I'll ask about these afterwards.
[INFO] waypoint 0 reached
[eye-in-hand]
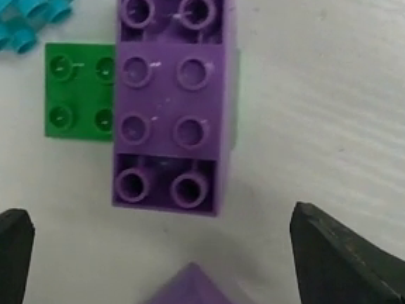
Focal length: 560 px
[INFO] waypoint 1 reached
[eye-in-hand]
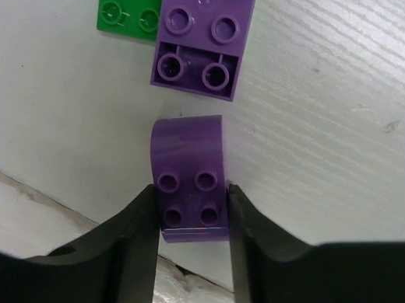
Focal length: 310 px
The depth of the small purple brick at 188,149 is 127 millimetres.
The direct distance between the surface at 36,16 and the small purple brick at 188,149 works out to 93 millimetres.
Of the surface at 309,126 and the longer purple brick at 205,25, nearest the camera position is the longer purple brick at 205,25.
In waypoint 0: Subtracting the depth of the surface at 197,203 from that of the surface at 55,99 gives 30 millimetres.
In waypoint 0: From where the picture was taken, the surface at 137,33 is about 156 millimetres away.
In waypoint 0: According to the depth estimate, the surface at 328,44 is 170 millimetres from the camera.
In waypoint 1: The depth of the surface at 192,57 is 109 millimetres.
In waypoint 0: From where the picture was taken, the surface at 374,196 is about 174 millimetres away.
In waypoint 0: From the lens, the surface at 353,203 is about 176 millimetres away.
